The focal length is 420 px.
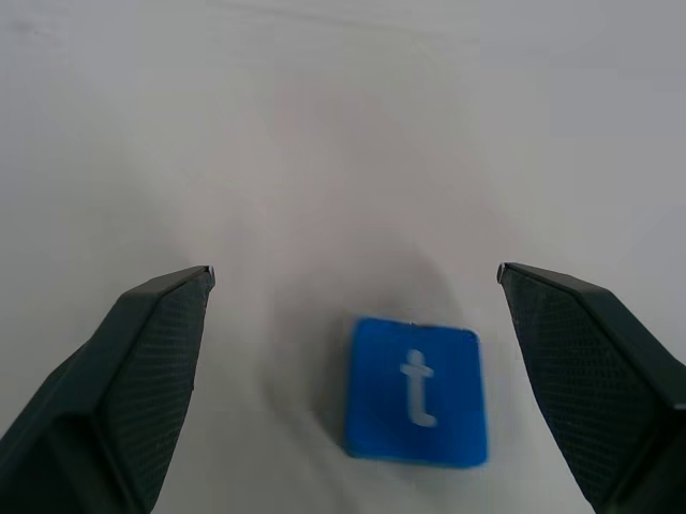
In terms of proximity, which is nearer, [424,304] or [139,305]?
[139,305]

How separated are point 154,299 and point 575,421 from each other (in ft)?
0.247

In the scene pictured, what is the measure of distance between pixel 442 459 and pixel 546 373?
0.031 meters

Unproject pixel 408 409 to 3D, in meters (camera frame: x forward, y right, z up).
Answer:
(0.100, 0.017, -0.036)

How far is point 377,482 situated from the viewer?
100 millimetres

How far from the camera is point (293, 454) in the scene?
10.2cm

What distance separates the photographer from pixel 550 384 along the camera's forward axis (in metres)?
0.080

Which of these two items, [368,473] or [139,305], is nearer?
[139,305]

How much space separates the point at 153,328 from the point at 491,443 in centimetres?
8.5

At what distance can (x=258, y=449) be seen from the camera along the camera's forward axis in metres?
0.101

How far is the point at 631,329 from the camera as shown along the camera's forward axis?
0.215ft

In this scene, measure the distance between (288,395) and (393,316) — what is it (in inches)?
1.48

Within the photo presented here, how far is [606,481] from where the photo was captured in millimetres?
65

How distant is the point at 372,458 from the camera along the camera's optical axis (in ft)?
0.314

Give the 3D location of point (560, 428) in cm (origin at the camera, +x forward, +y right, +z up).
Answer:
(7.6, 4.1, -3.1)

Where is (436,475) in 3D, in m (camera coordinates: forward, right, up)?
(0.101, 0.024, -0.053)

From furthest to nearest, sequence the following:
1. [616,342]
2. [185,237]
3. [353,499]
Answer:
[185,237], [353,499], [616,342]

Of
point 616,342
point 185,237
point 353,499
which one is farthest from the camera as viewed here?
point 185,237

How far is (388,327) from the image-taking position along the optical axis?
11.2 cm

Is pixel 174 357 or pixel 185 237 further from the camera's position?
pixel 185 237

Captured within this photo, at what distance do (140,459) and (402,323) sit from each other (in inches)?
2.74

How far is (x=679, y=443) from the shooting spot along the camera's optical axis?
5.5 cm
